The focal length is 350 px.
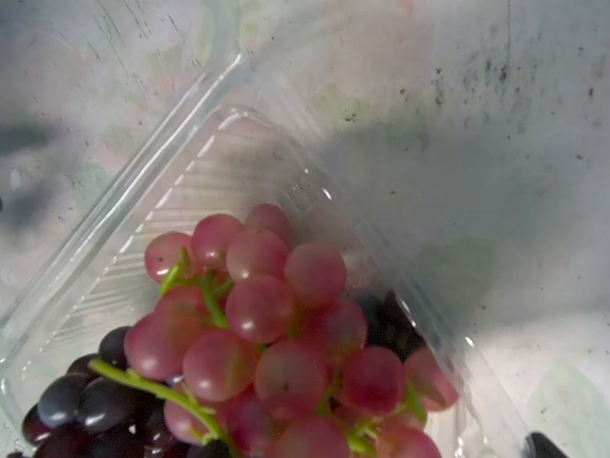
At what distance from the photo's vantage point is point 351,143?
0.145 m

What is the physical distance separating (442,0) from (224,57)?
95mm

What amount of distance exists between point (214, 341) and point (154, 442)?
65 millimetres

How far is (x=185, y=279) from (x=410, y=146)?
94 mm

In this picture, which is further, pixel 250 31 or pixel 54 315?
pixel 54 315

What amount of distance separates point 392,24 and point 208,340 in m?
0.121

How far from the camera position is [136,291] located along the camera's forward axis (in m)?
0.210

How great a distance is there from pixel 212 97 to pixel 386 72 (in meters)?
0.082

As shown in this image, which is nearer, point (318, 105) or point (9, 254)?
point (318, 105)

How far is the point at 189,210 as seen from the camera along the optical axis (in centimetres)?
18.7

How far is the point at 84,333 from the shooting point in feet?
0.765

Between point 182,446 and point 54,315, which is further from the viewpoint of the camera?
point 54,315

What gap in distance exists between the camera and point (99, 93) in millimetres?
203

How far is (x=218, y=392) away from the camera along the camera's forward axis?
0.097 meters

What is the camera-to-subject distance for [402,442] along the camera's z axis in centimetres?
9.7

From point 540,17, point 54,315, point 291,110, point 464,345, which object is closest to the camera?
point 540,17

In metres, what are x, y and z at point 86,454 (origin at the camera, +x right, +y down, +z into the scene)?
(-0.074, 0.073, 0.134)

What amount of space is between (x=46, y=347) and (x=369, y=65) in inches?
9.92

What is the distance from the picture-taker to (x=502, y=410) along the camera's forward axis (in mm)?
128

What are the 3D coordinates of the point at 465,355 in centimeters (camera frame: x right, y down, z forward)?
(6.6, 4.8, 13.3)

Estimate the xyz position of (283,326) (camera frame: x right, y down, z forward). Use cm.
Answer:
(-0.5, 2.6, 10.1)

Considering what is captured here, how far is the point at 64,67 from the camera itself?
0.695ft

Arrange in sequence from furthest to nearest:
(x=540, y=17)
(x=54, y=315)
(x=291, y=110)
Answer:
(x=54, y=315)
(x=291, y=110)
(x=540, y=17)
